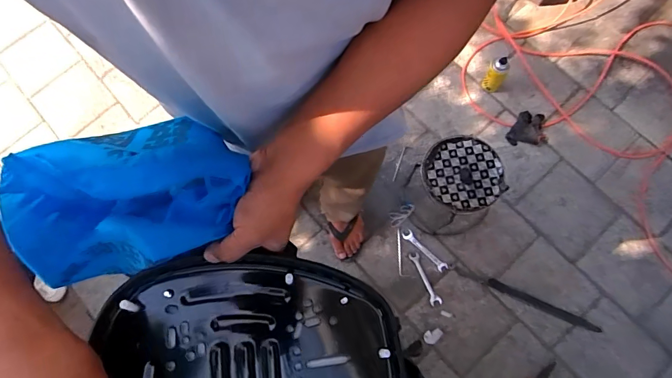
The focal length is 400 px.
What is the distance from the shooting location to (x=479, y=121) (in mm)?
1393

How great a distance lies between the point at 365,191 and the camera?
854mm

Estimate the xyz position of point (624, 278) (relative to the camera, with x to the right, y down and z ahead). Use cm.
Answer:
(89.3, 27.6, 125.2)

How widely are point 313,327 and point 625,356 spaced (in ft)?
3.888

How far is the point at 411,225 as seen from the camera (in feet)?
4.333

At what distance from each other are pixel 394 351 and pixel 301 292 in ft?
0.388

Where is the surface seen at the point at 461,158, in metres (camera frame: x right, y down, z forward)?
(0.336, -0.082, 1.086)

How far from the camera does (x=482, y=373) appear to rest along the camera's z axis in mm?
1228

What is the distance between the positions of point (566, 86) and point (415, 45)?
1.294 m

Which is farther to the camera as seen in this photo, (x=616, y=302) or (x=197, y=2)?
(x=616, y=302)

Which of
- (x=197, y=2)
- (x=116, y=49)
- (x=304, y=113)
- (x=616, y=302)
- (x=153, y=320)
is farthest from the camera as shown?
(x=616, y=302)

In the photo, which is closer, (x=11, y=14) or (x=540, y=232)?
(x=540, y=232)

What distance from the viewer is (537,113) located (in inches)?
53.22

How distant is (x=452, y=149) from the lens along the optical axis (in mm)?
1091

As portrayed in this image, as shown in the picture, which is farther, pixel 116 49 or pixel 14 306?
pixel 116 49

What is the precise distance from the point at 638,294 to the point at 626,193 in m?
0.311

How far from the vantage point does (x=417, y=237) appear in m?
1.309

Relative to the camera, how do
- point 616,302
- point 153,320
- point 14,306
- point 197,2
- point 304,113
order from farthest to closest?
1. point 616,302
2. point 153,320
3. point 304,113
4. point 14,306
5. point 197,2

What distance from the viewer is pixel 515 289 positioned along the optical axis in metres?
1.257

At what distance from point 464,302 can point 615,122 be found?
2.641ft

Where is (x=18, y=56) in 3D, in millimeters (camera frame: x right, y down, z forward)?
(-1142, -475, 1454)

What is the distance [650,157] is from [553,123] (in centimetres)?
32.6

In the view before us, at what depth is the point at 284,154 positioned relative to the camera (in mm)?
391
